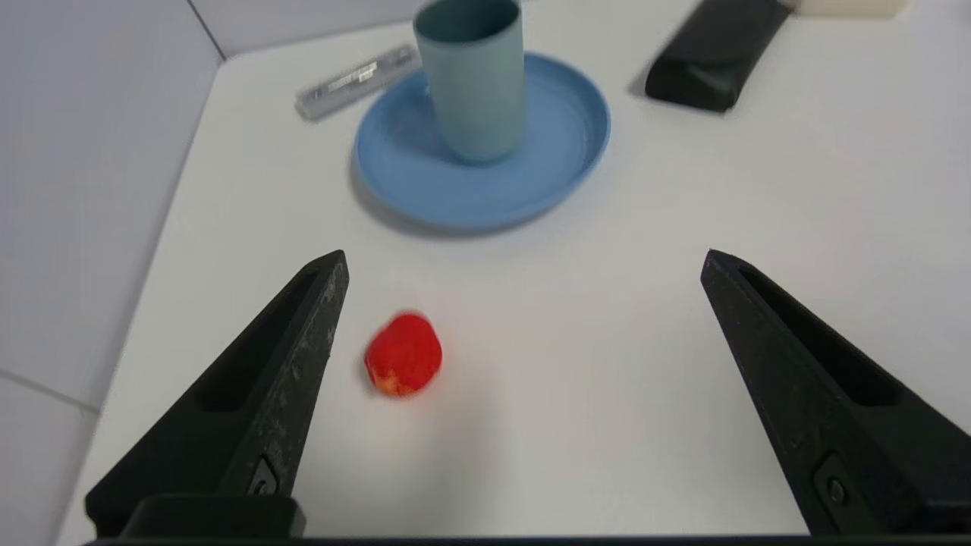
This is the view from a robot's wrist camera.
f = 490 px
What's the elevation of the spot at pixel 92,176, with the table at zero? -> 6.5 centimetres
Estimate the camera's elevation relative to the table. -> 27.5 centimetres
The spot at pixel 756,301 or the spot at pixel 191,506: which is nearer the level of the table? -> The spot at pixel 756,301
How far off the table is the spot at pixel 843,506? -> 18.5 centimetres
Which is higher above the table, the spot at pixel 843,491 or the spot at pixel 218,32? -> The spot at pixel 843,491
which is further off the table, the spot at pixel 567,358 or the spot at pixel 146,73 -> The spot at pixel 146,73
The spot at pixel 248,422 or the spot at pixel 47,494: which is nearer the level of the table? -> The spot at pixel 47,494
